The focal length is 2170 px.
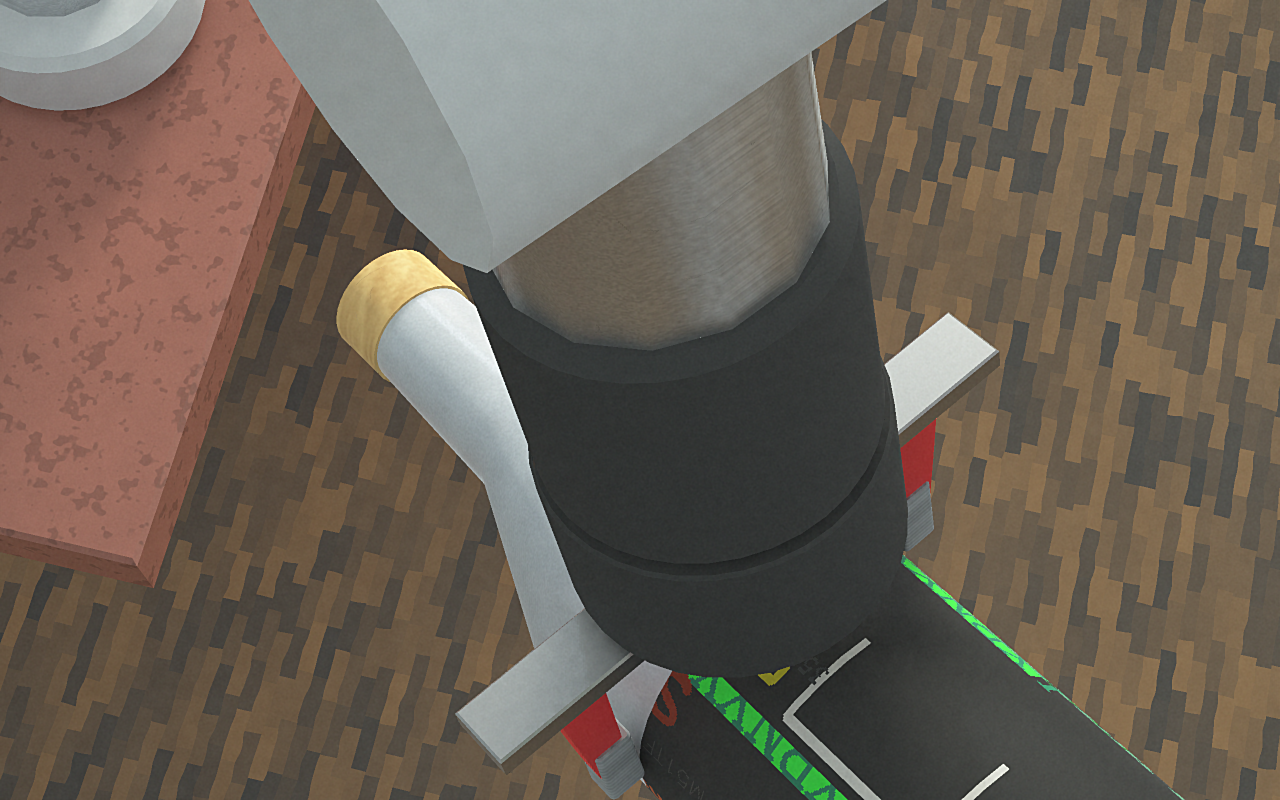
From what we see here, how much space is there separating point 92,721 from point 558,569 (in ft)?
3.352

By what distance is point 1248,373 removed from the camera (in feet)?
4.933

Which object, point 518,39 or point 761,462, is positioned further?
point 761,462

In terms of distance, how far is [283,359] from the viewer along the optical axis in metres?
1.513

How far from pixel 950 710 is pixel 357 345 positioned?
19.5cm

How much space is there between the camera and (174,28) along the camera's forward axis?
79.2 cm

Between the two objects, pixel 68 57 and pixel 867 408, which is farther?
pixel 68 57

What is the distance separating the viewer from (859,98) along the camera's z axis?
5.201 ft

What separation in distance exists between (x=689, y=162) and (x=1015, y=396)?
1222 mm

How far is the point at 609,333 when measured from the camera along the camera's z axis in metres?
0.335

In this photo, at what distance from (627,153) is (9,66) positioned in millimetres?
545

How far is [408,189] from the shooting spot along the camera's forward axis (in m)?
0.303

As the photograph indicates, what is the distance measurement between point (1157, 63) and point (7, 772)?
94.9cm

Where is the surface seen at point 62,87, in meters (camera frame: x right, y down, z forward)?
(-0.209, -0.113, 0.783)

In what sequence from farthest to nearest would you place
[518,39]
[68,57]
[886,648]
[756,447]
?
1. [68,57]
2. [886,648]
3. [756,447]
4. [518,39]

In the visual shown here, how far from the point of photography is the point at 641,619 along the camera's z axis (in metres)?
0.402

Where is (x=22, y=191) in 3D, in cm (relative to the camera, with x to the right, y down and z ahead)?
(-22.5, -7.6, 79.0)

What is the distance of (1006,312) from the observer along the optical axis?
1.522 meters

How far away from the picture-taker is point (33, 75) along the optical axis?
77.5 centimetres

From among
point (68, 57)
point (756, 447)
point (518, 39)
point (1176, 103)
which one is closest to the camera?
point (518, 39)

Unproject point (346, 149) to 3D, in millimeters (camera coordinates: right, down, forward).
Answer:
(-213, -182, 1573)

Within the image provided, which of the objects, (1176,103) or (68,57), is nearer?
(68,57)

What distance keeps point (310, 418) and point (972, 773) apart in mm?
1119
